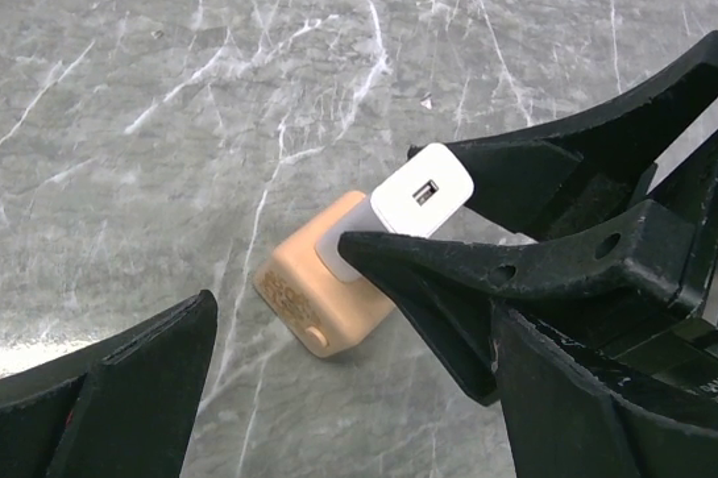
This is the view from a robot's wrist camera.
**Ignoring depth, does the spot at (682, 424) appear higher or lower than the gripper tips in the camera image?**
The spot at (682, 424) is lower in the camera image.

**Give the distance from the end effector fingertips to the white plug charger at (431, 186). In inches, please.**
2.7 in from the fingertips.

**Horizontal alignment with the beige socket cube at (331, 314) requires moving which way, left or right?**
I'm going with left.

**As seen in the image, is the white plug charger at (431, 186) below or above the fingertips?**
In the image, the white plug charger at (431, 186) is above the fingertips.

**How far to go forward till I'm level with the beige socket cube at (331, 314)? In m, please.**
Around 0.041 m to go.

